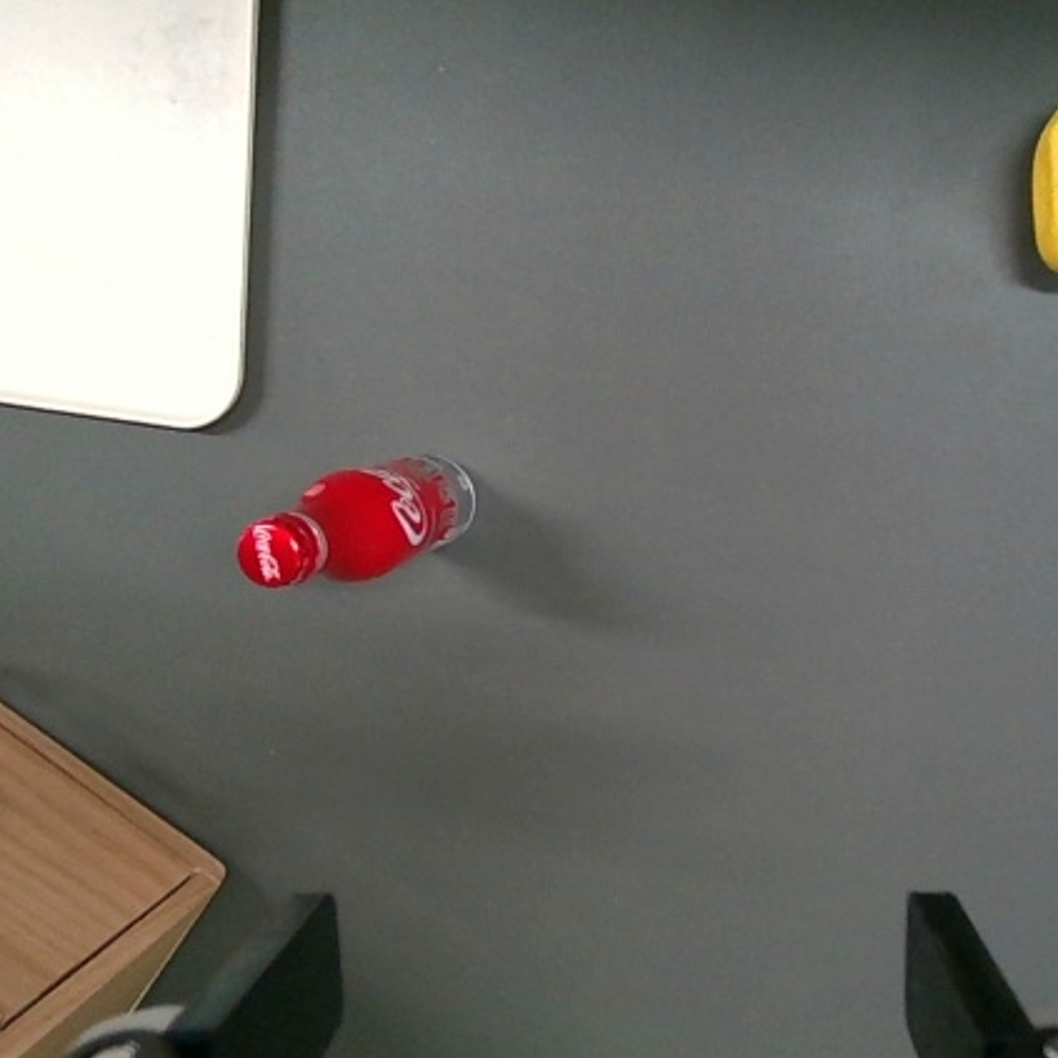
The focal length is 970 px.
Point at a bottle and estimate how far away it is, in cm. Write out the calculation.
Pixel: (363, 518)
Opposite edges: (344, 470), (367, 578)
Span in the image = √((367 − 344)² + (578 − 470)²) = 110 px
Actual span ≈ 5.0 cm
Distance from the camera = focal length × actual span / span in the image = 970 × 5.0 / 110 = 44.1 cm
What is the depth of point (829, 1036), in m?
0.587
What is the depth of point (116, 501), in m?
0.554
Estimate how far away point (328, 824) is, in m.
0.583
